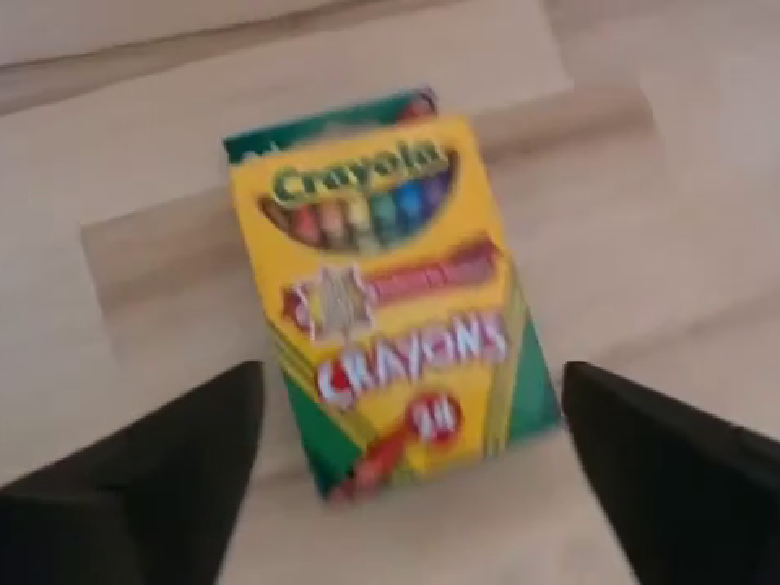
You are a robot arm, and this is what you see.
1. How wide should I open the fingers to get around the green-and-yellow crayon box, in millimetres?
69
